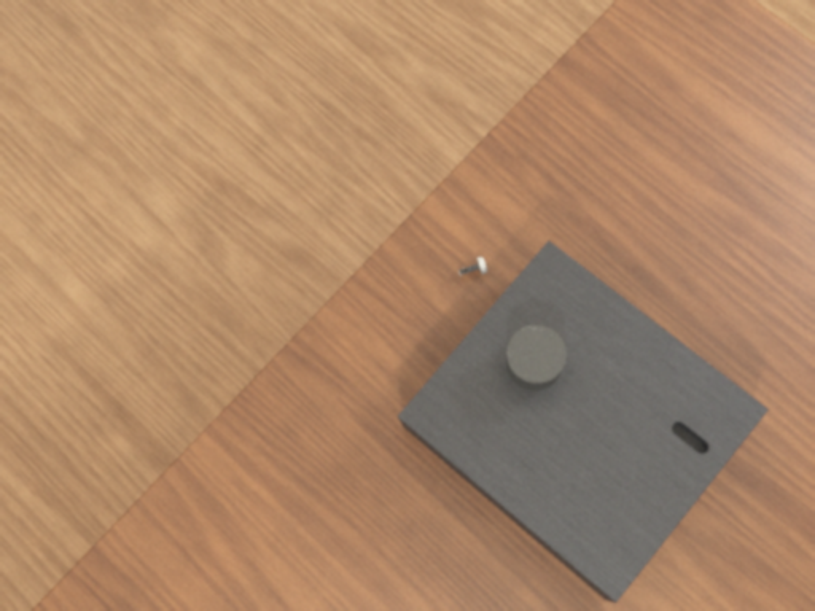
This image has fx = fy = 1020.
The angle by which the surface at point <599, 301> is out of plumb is 90 deg.
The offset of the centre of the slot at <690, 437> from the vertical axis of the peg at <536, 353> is 5.1 inches.
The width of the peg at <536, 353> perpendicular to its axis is 1.7 inches.
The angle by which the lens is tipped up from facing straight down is 15 deg.
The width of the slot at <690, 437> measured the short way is 0.4 inches.
